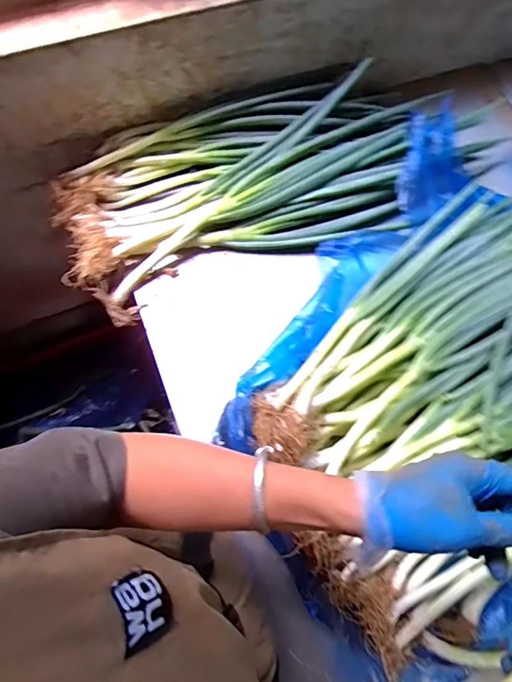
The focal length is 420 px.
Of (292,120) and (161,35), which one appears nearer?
(161,35)

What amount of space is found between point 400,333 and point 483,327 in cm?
10.2

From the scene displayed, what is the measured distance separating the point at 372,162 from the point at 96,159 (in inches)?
18.10

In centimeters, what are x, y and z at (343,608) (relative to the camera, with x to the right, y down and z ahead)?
(9.3, 28.2, 44.2)

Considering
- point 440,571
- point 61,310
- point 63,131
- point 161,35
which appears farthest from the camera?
point 61,310

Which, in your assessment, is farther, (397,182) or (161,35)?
(397,182)

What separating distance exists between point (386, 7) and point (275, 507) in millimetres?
777

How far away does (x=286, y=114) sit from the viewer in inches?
27.87

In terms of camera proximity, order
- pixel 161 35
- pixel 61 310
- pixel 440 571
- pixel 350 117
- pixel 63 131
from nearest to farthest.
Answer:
pixel 440 571
pixel 161 35
pixel 63 131
pixel 350 117
pixel 61 310

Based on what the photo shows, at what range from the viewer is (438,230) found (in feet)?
2.17

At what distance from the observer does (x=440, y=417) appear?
0.51 m

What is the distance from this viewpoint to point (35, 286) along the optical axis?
1038mm

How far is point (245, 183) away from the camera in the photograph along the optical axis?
0.68m

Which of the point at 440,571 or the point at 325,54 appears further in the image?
the point at 325,54

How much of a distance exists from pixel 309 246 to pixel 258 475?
47.0 centimetres

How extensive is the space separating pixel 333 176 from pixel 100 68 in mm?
383

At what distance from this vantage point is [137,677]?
0.21 meters

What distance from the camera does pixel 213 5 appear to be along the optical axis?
1.890 ft

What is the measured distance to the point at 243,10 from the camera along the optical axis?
59.9 centimetres

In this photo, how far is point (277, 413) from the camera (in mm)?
467

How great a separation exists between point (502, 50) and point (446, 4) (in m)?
0.24

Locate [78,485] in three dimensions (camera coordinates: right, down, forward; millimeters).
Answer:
(-121, 99, 287)

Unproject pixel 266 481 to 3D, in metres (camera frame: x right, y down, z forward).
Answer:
(0.008, 0.103, 0.309)
